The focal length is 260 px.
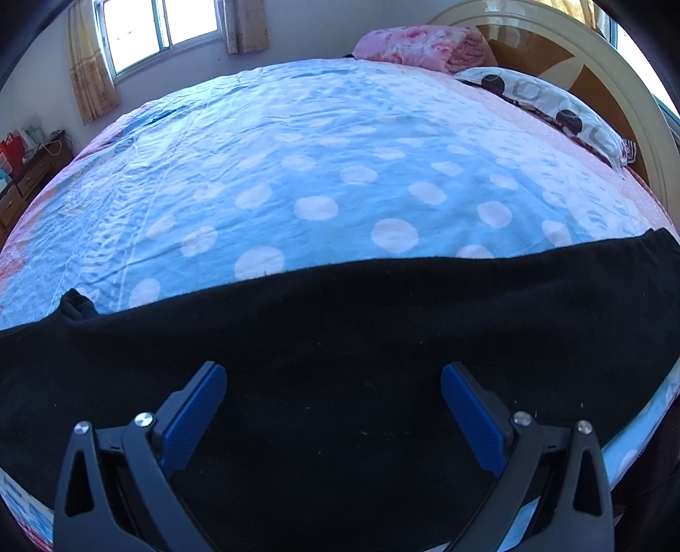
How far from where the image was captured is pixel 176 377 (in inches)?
4.00

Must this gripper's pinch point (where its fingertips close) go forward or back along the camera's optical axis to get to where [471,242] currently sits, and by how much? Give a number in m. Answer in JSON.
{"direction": "forward", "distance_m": 0.020}

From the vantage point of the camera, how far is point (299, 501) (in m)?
0.07

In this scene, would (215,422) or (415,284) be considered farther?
(415,284)

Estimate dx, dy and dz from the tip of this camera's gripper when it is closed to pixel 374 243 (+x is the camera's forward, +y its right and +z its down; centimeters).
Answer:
(2.3, 2.6, -6.3)

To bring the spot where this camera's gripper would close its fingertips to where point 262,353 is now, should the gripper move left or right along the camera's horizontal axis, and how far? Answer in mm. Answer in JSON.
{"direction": "left", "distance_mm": 30}

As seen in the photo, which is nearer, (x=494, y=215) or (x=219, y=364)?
(x=219, y=364)

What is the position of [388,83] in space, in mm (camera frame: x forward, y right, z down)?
(446, 130, -476)

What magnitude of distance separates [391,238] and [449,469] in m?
0.13

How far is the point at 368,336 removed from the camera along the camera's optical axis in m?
0.11

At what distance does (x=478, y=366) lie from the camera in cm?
9.9

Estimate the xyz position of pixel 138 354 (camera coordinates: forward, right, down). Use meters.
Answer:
(0.105, -0.101, 0.033)

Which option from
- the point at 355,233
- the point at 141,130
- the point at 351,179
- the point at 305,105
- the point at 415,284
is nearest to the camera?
the point at 415,284

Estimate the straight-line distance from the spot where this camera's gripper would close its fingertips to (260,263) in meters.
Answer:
0.07

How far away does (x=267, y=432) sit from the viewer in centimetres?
9.1

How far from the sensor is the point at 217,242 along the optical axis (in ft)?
0.54

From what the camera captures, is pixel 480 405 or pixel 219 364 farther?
pixel 219 364

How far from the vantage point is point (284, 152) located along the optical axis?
0.23 meters

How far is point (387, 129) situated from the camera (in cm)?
26.8

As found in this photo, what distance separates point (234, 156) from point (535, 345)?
305mm

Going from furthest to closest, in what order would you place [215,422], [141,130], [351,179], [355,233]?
[141,130] > [351,179] > [355,233] > [215,422]

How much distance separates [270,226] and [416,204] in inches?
4.14

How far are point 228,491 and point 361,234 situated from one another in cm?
15.5

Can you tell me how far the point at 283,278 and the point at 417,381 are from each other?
7.6cm

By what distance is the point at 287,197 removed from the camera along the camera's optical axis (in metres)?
0.19

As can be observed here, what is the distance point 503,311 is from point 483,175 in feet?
0.52

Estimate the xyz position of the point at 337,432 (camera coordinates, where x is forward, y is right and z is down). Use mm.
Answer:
(90, 2, 55)
